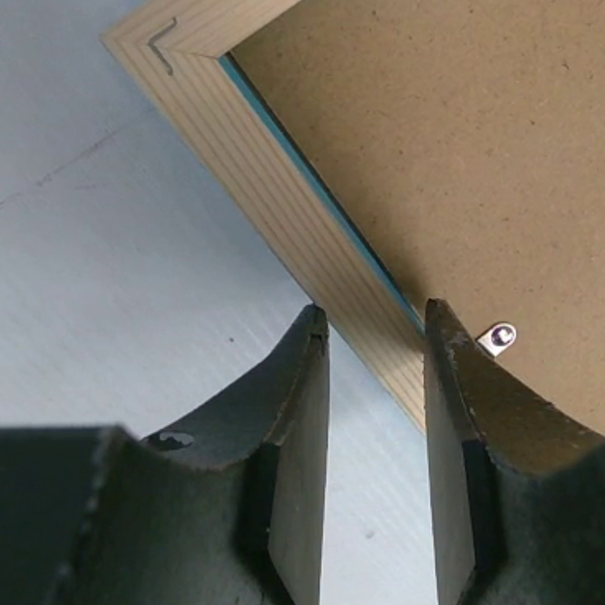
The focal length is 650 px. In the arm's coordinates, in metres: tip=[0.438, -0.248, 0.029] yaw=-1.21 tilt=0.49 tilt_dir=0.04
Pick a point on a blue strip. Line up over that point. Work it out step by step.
Blue strip: at (234, 75)
Spot straight below the gripper: (370, 286)
Offset right in the image ≈ -0.028 m
Offset up in the image ≈ 0.052 m
Image right, in the arm's axes = (cos(yaw), sin(yaw)) = (cos(-1.21), sin(-1.21)) = (0.353, -0.936)
Image up, in the arm's axes = (-sin(yaw), cos(yaw)) = (0.936, 0.353)
Move = offset right × image right + offset up × image up = -0.028 × (0.353, -0.936) + 0.052 × (0.936, 0.353) = (0.039, 0.045) m
Goal = tip + move = (0.438, -0.248) + (0.039, 0.045) = (0.477, -0.203) m
Distance to move = √(0.039² + 0.045²) = 0.060 m
Already lined up (within 0.02 m)? 0.060 ≥ 0.02, so no
